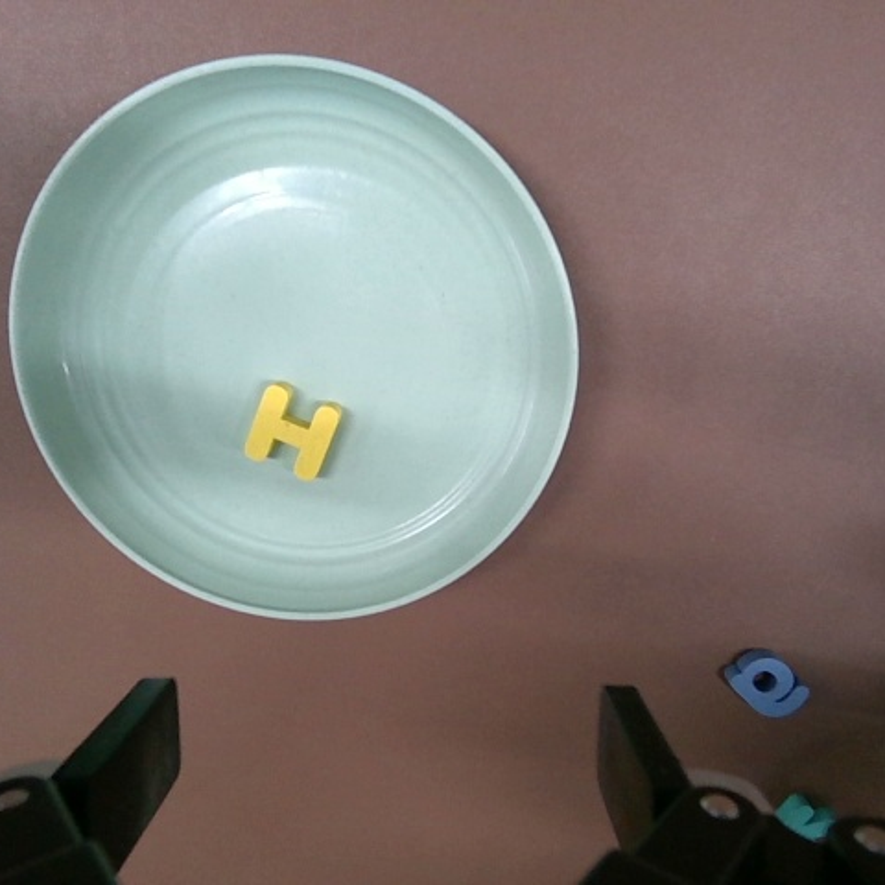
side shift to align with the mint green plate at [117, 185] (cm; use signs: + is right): -10
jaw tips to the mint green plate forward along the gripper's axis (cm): 9
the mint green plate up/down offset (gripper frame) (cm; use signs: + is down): -15
